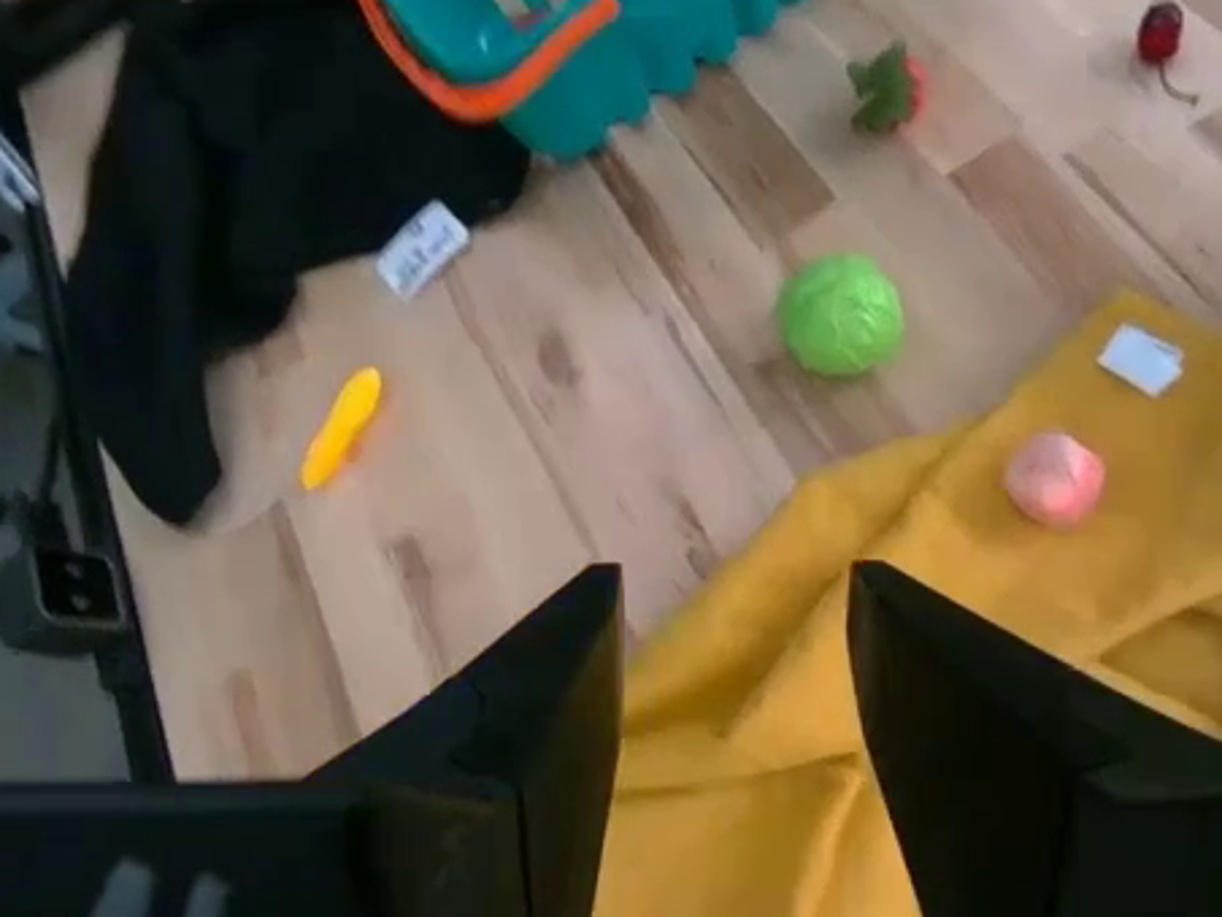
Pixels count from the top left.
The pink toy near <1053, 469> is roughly 3.1 centimeters across.
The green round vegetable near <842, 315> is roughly 4.7 centimeters across.
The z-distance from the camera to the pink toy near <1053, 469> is 30.6 centimeters.
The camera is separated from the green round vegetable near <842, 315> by 34.9 centimeters.
